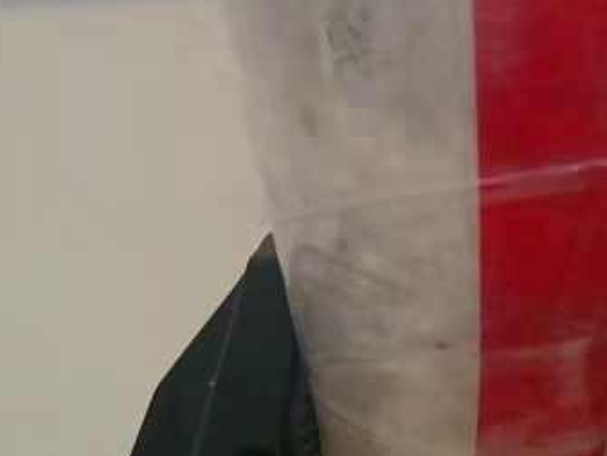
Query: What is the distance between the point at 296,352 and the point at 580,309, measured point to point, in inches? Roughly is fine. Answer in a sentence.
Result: Taking depth into account, the point at 296,352 and the point at 580,309 are 1 in apart.
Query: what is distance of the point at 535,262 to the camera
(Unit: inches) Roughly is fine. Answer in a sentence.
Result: The z-distance from the camera to the point at 535,262 is 2 in.
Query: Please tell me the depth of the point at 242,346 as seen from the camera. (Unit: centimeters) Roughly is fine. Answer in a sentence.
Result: The estimated depth of the point at 242,346 from the camera is 7 cm.
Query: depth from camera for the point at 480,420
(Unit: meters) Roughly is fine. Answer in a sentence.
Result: The point at 480,420 is at a depth of 0.06 m.
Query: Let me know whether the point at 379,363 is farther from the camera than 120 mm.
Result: No
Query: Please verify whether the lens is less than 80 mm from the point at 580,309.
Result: Yes
